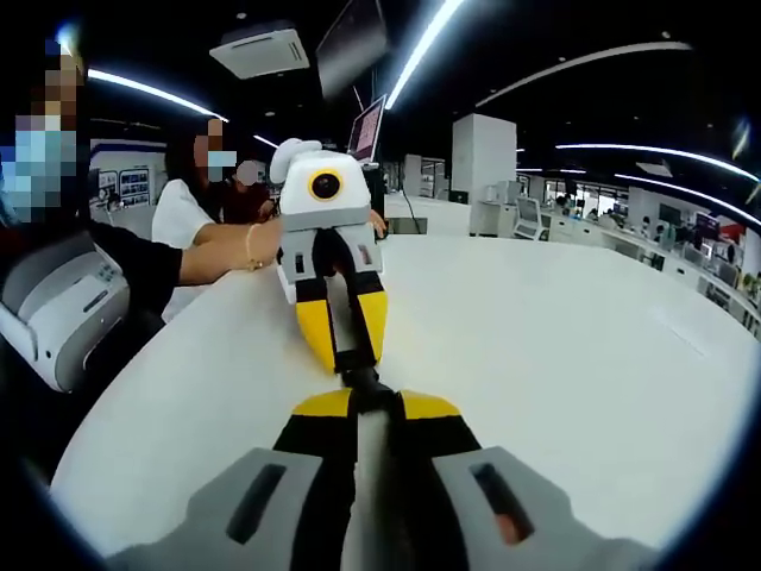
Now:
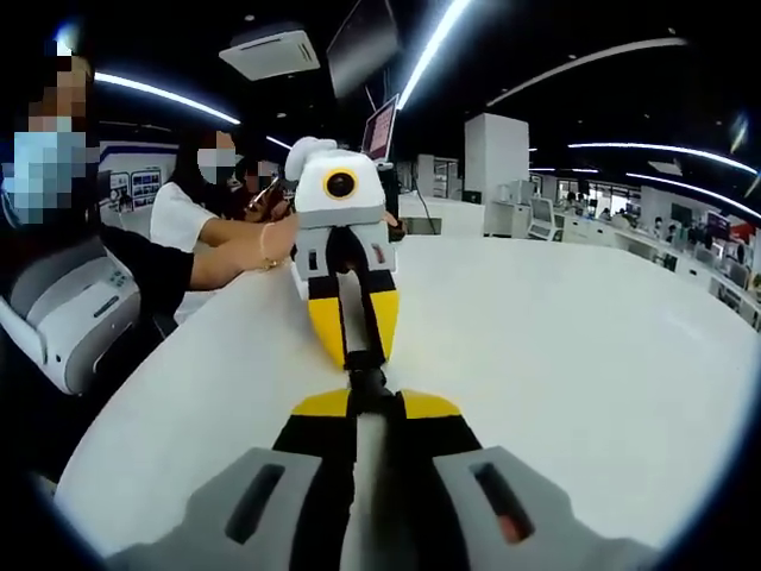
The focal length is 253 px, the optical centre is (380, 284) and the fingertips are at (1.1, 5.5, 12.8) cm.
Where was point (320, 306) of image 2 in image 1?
[308, 309]
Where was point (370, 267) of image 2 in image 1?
[357, 268]
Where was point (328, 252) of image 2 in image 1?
[315, 255]
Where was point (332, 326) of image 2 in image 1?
[321, 328]
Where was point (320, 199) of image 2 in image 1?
[305, 201]
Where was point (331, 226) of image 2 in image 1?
[316, 228]
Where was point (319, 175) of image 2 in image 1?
[304, 176]
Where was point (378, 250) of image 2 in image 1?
[365, 251]
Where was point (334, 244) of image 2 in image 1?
[320, 246]
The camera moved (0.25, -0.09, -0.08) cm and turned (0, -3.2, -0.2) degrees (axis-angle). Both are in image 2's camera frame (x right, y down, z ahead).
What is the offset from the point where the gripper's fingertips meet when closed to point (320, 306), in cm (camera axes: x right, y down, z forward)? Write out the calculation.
In image 1: (308, 309)
Lens distortion: small
Without the rotation = (308, 309) rotated by (0, 3.2, 0.2) degrees = (323, 308)
Parallax in x = 323 - 320 = 3 px, too small to triangulate
Depth by eye ≈ 17.0 cm
Right of the camera = (x - centre x) × depth / focal length = (320 - 380) × 17.0 / 253 = -4.0 cm
Down from the camera = (y - centre y) × depth / focal length = (306 - 284) × 17.0 / 253 = 1.5 cm
Offset = (right, down, depth) - fingertips = (-4.0, 1.5, 17.0) - (1.1, 5.5, 12.8) = (-5.1, -4.0, 4.2) cm
Between the fingers? no
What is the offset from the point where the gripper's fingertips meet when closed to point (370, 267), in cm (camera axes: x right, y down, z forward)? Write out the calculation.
In image 1: (357, 268)
Lens distortion: small
Without the rotation = (357, 268) rotated by (0, 3.2, 0.2) degrees = (371, 268)
Parallax in x = 371 - 370 = 1 px, too small to triangulate
Depth by eye ≈ 19.2 cm
Right of the camera = (x - centre x) × depth / focal length = (370 - 380) × 19.2 / 253 = -0.8 cm
Down from the camera = (y - centre y) × depth / focal length = (267 - 284) × 19.2 / 253 = -1.3 cm
Offset = (right, down, depth) - fingertips = (-0.8, -1.3, 19.2) - (1.1, 5.5, 12.8) = (-1.9, -6.8, 6.4) cm
Between the fingers? no
